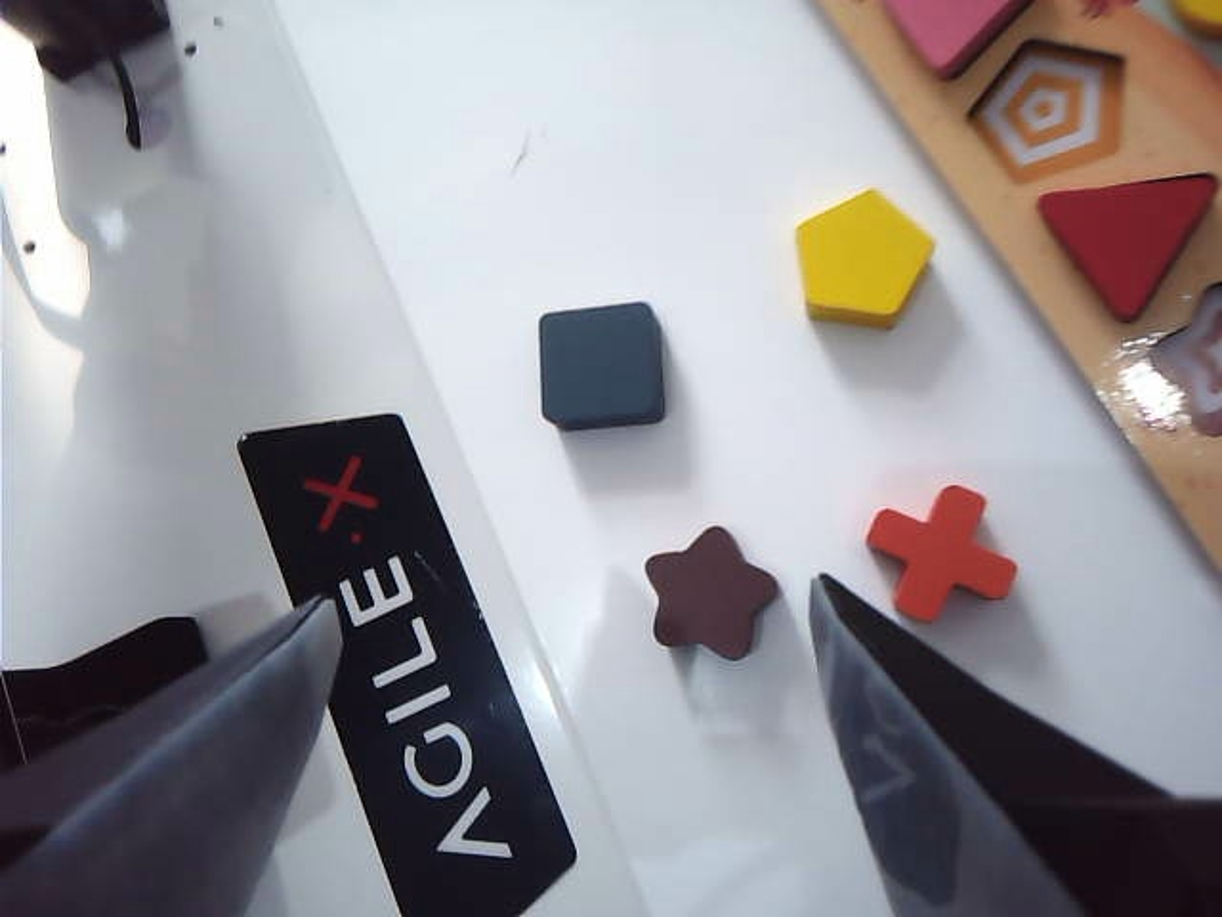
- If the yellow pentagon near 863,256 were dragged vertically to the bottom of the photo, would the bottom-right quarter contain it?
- Yes
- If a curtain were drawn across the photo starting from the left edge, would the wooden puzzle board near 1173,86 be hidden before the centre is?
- No
